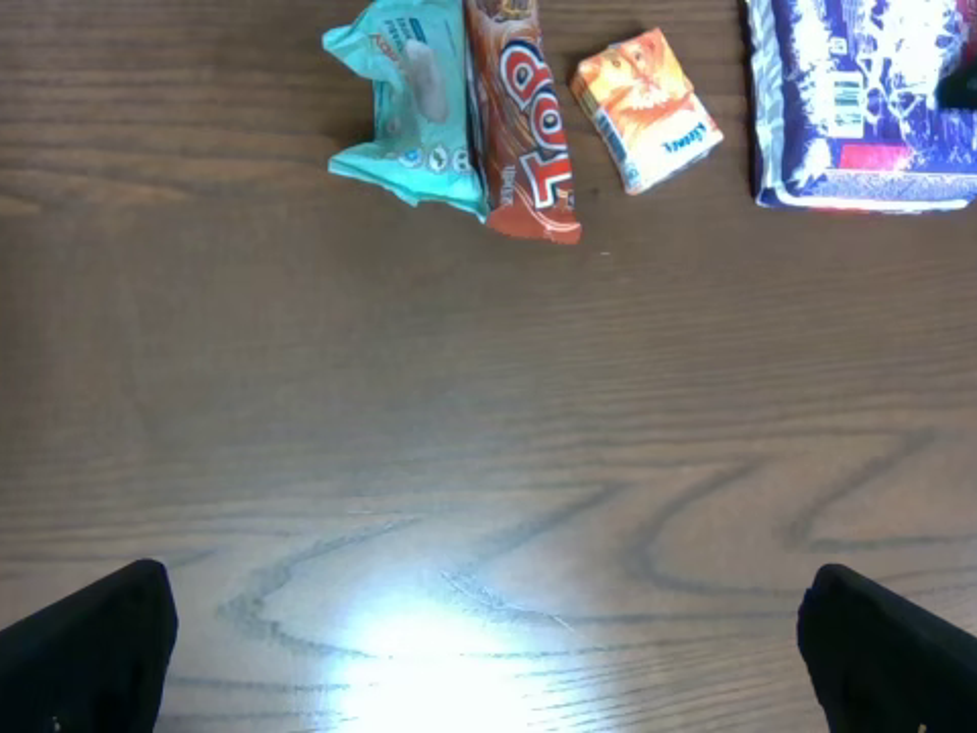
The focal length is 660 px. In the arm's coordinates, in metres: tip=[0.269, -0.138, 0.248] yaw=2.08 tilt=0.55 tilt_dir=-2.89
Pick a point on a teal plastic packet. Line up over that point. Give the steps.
Teal plastic packet: at (399, 47)
Going straight down, the gripper lands at: (406, 466)
Gap right in the picture ≈ -0.009 m
Gap up in the picture ≈ 0.204 m
Picture right, in the arm's axes = (cos(yaw), sin(yaw)) = (cos(2.08), sin(2.08)) = (-0.487, 0.873)
Picture up, in the arm's axes = (-sin(yaw), cos(yaw)) = (-0.873, -0.487)
Move = gap right · picture right + gap up · picture up = -0.009 · (-0.487, 0.873) + 0.204 · (-0.873, -0.487) = (-0.174, -0.107) m
Goal = tip + move = (0.269, -0.138) + (-0.174, -0.107) = (0.095, -0.245) m
Length of the move = √((-0.174)² + (-0.107)²) = 0.204 m
Already lined up (within 0.02 m)? 0.204 ≥ 0.02, so no
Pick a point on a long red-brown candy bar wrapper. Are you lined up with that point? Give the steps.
Long red-brown candy bar wrapper: at (522, 141)
Going straight down, the gripper lands at: (406, 466)
Gap right in the picture ≈ 0.052 m
Gap up in the picture ≈ 0.163 m
Picture right, in the arm's axes = (cos(yaw), sin(yaw)) = (cos(2.08), sin(2.08)) = (-0.487, 0.873)
Picture up, in the arm's axes = (-sin(yaw), cos(yaw)) = (-0.873, -0.487)
Move = gap right · picture right + gap up · picture up = 0.052 · (-0.487, 0.873) + 0.163 · (-0.873, -0.487) = (-0.168, -0.034) m
Goal = tip + move = (0.269, -0.138) + (-0.168, -0.034) = (0.101, -0.172) m
Length of the move = √((-0.168)² + (-0.034)²) = 0.171 m
Lined up (within 0.02 m)? 0.171 ≥ 0.02, so no
